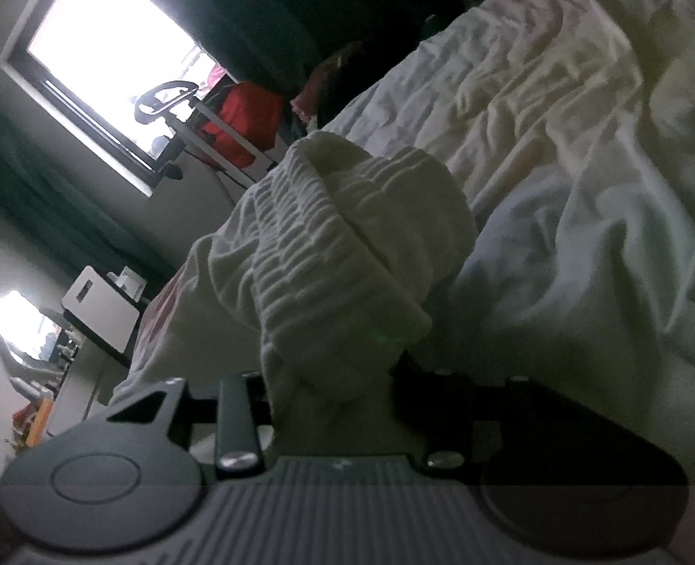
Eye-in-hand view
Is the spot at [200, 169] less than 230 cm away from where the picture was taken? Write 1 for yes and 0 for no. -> 1
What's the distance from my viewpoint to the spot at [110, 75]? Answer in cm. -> about 133.8 cm
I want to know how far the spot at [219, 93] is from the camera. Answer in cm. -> about 114.6 cm
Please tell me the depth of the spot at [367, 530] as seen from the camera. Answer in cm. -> about 4.2 cm
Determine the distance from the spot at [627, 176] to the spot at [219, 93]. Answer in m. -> about 1.364 m
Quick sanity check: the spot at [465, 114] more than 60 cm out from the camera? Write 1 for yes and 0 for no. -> 0
